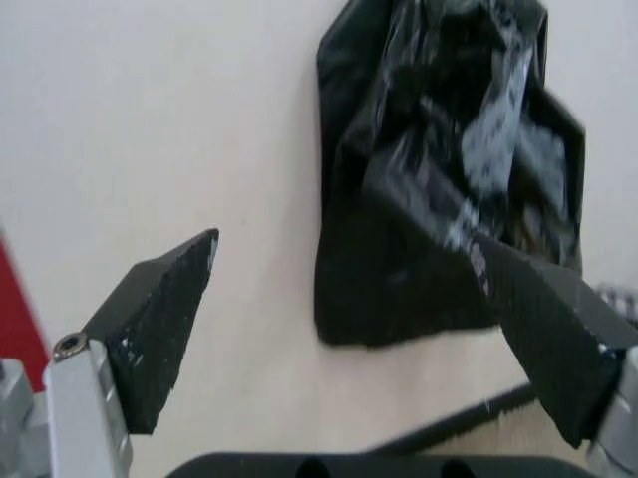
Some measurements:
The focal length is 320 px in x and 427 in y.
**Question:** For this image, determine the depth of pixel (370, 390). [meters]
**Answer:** 0.635

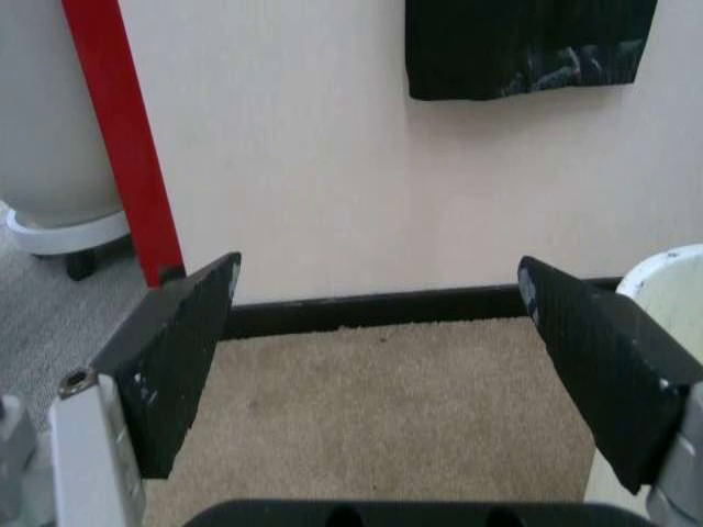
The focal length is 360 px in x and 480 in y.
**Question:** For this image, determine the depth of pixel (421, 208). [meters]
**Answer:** 0.576

